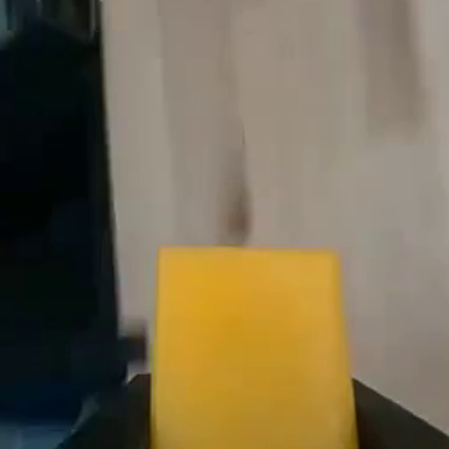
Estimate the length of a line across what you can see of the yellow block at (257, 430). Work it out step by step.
Real size ≈ 3.0 cm
Edge pixels: (148, 430), (357, 430)
Size in pixels = 357 − 148 = 209 px
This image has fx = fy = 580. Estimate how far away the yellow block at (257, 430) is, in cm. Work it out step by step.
Distance from the camera = focal length × real size / size in pixels = 580 × 3.0 / 209 = 8.3 cm
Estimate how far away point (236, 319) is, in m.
0.094
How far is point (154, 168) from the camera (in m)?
0.337
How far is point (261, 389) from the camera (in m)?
0.088
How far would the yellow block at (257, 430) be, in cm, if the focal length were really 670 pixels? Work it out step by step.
Distance from the camera = focal length × real size / size in pixels = 670 × 3.0 / 209 = 9.6 cm
